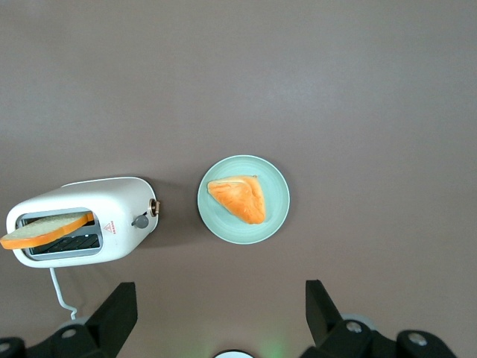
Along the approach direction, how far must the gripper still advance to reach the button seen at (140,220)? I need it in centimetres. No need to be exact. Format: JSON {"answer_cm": 35}
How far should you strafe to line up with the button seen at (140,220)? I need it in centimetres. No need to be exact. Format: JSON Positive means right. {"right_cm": -17}
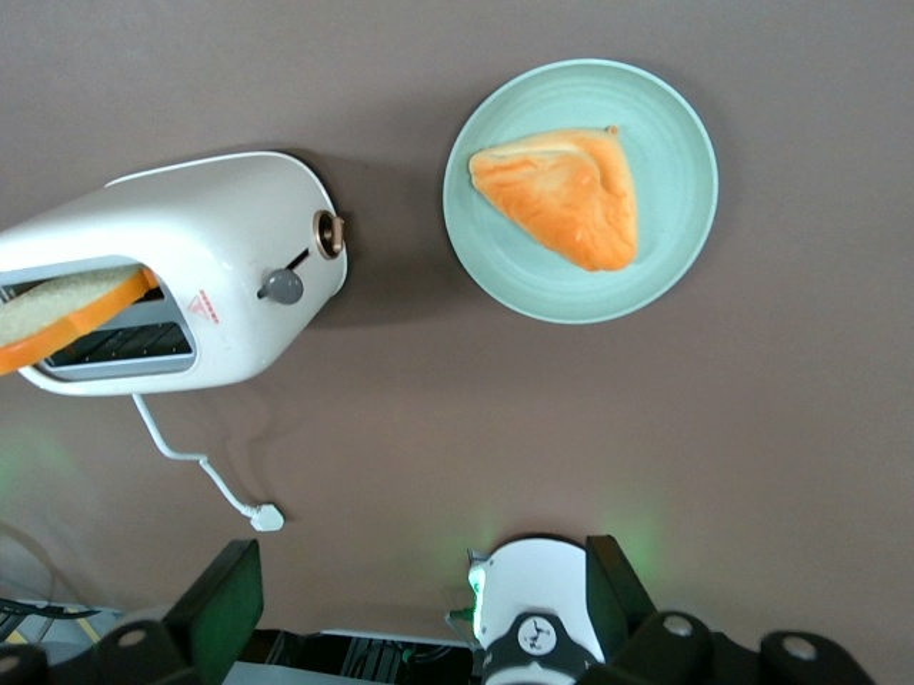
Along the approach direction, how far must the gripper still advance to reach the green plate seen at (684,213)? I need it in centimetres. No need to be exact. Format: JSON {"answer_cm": 27}
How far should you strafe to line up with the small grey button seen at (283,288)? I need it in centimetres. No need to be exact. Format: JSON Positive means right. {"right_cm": -10}
